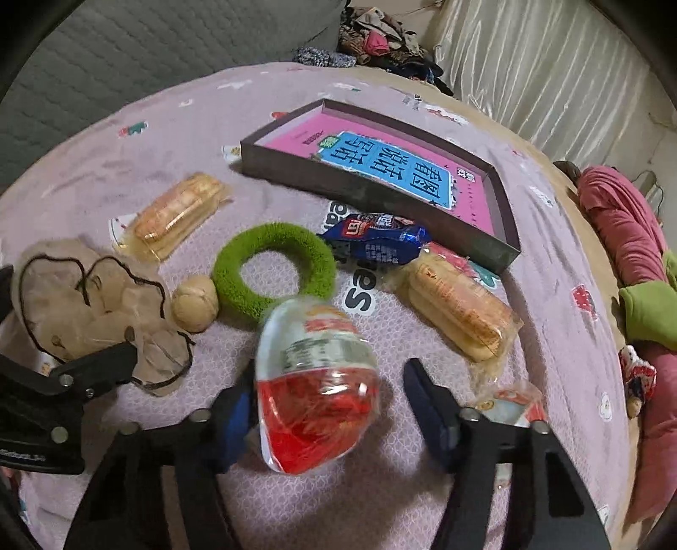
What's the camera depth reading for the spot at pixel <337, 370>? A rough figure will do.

3 inches.

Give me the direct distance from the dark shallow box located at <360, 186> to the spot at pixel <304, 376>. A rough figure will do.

roughly 7 inches

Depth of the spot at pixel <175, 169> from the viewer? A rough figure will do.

It's 8 inches away.

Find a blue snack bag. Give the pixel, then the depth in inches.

<381, 243>, 6 inches

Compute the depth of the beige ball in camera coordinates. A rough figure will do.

About 5 inches from the camera.

